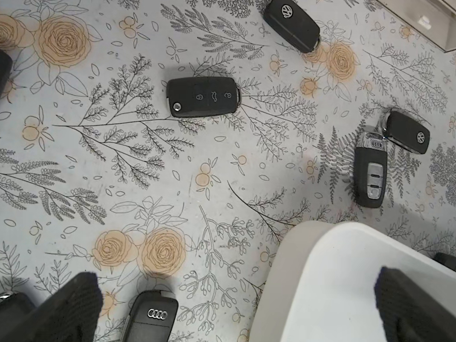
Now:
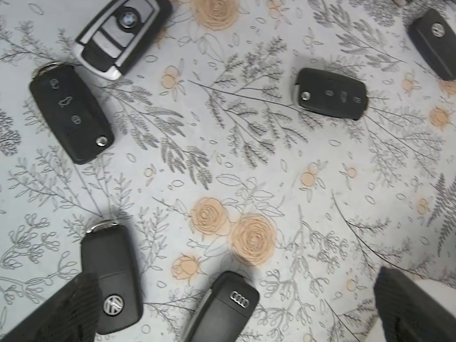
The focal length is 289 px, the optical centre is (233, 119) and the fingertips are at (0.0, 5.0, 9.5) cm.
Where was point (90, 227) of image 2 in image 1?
out of view
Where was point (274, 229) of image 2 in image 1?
[181, 236]
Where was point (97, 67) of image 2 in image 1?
out of view
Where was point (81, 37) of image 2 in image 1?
out of view
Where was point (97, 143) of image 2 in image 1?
out of view
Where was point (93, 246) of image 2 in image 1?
out of view
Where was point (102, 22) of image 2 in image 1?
out of view
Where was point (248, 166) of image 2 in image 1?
[141, 188]
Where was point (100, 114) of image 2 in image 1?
out of view
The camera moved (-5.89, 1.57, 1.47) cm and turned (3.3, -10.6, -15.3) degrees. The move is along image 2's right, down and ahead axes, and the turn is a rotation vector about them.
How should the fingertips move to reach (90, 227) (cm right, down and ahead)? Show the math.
In image 1: out of view, so can't triangulate
Depth by eye ~ 20.0 cm
Right of the camera ~ -9.9 cm
Down from the camera ~ 7.1 cm
From the fingertips = (right, down, depth) - fingertips = (-9.9, 7.1, 20.0) - (0.0, 5.0, 9.5) = (-9.9, 2.1, 10.5) cm
Between the fingers? no
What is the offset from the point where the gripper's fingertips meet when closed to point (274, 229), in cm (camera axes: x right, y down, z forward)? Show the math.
In image 1: (181, 236)
Lens distortion: small
With the camera's turn undone = (181, 236) rotated by (-3.3, 10.6, 15.3) degrees = (203, 241)
Shift in x = 203 - 274 = -71 px
Pixels from centre = 203 - 233 = -30 px
Depth = (focal length * move right - pixels from centre * move ahead) / shift = (289 * (-5.89) - (-30) * 1.47) / (-71) = (-1702.21 - (-44.1)) / (-71) = -1658.11 / (-71) = 23.4 cm
Right of the camera ~ 3.3 cm
Down from the camera ~ 8.4 cm
From the fingertips = (right, down, depth) - fingertips = (3.3, 8.4, 23.4) - (0.0, 5.0, 9.5) = (3.3, 3.4, 13.9) cm
Between the fingers? no
